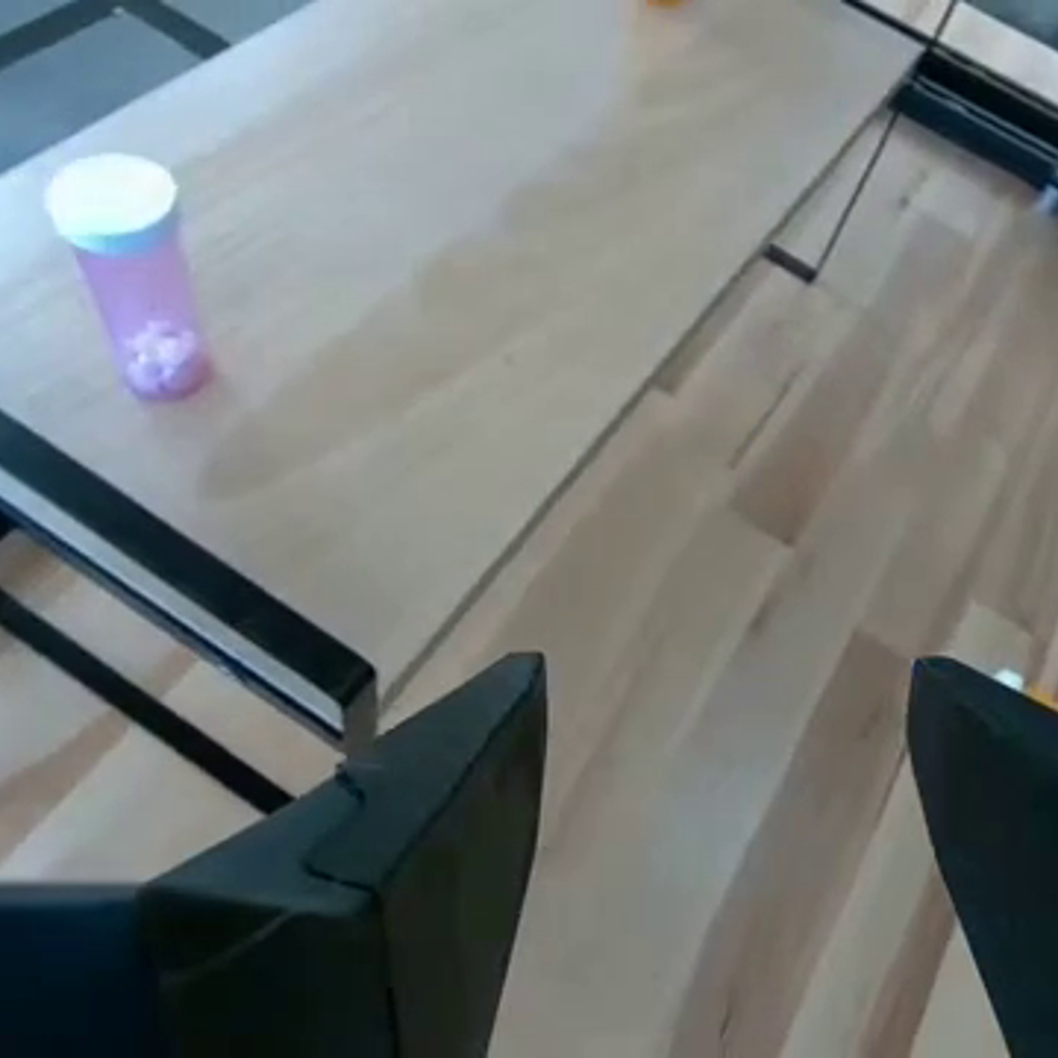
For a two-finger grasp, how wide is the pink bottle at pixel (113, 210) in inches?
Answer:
0.9 in
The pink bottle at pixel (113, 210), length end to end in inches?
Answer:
2.5 in
